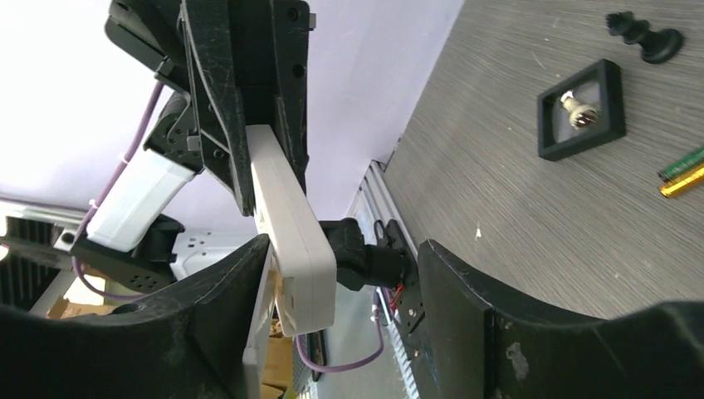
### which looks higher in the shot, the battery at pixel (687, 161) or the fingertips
The battery at pixel (687, 161) is higher in the shot.

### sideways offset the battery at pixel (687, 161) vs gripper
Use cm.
It's 22.5 centimeters to the right.

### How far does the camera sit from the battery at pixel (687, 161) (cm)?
Estimated at 23.7 centimeters.

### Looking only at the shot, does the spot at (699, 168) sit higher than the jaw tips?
Yes.

